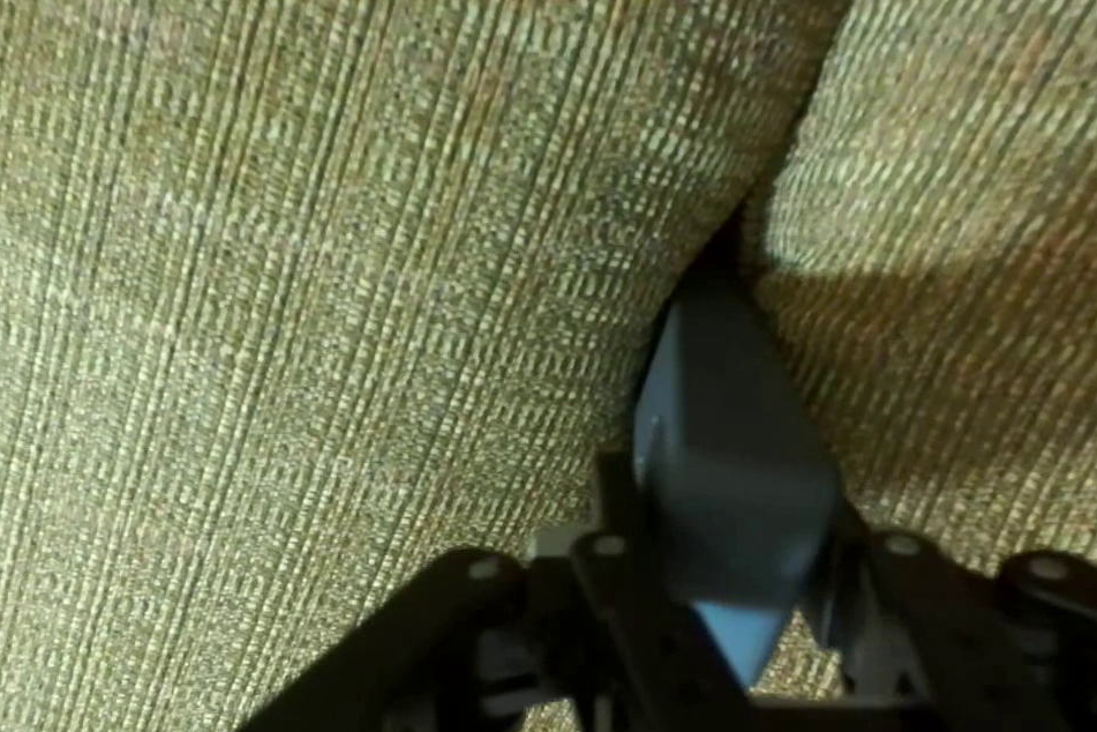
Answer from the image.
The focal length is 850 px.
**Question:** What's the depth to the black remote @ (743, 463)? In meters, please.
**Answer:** About 0.137 m.

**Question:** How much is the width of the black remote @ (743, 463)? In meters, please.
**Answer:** About 0.031 m.

